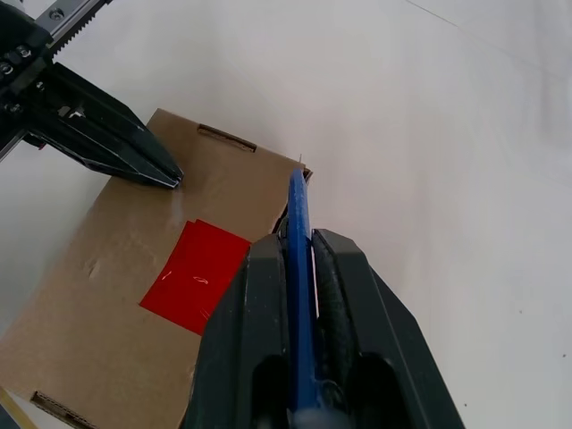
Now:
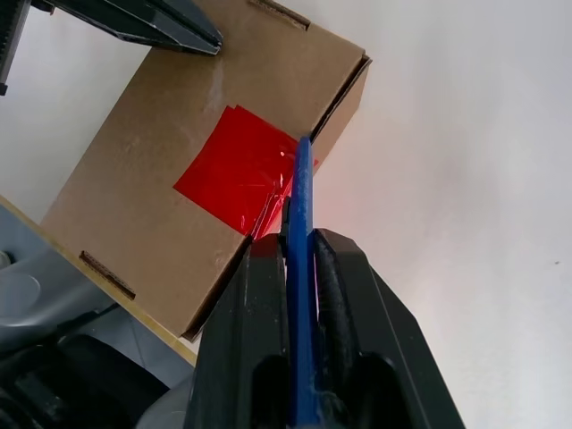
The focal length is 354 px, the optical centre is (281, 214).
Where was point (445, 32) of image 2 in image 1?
[372, 196]
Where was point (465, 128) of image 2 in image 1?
[383, 277]
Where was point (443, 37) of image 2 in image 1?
[370, 200]
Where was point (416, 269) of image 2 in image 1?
hidden
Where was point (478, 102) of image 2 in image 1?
[395, 257]
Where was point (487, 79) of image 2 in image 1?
[402, 239]
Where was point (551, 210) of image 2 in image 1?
[451, 360]
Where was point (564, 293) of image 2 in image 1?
out of view
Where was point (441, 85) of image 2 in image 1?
[366, 238]
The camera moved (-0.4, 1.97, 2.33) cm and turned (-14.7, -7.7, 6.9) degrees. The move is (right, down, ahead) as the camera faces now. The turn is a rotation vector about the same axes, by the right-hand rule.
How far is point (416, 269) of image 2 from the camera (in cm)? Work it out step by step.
Same point in image 1: hidden, so can't triangulate
Estimated depth ≈ 17.9 cm
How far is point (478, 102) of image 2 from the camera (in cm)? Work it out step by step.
Same point in image 1: (395, 257)
Lens distortion: small
Corrected for the turn = (395, 257) rotated by (14.7, 7.7, -6.9) degrees = (450, 148)
Parallax in y = 148 - 102 = 46 px
Pixels from centre = 148 - 214 = -66 px
Depth = (focal length × move down - pixels from centre × move ahead) / parallax = (354 × 1.97 - (-66) × 2.33) / 46 = (697.38 - (-153.78)) / 46 = 851.16 / 46 = 18.5 cm
